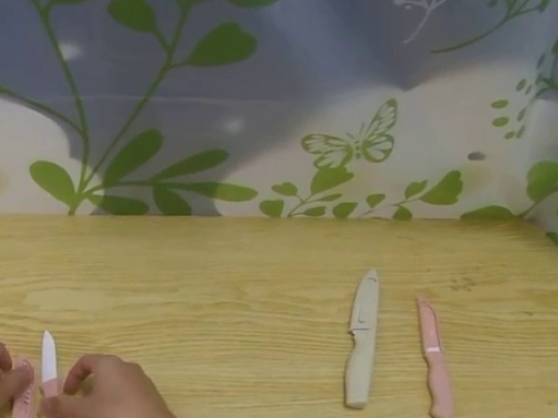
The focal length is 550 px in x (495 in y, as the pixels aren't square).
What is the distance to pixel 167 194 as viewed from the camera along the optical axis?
2.241 feet

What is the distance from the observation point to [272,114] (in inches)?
24.43

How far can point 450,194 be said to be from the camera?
0.779m

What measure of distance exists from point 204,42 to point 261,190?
0.784 ft

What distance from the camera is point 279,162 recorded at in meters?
0.679

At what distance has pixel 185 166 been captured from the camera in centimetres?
65.1

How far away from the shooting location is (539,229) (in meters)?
0.866

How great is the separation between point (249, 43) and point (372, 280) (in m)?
0.336

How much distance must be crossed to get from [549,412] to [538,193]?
316mm

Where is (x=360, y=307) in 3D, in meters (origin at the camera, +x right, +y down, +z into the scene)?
(0.087, 0.124, 0.655)

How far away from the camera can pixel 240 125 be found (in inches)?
24.39

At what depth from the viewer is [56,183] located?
0.627 metres

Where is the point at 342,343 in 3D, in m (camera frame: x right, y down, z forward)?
(0.064, 0.158, 0.611)

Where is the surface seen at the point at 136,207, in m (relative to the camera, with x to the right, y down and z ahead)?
(-0.182, -0.004, 0.699)

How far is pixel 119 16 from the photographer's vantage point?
480 mm
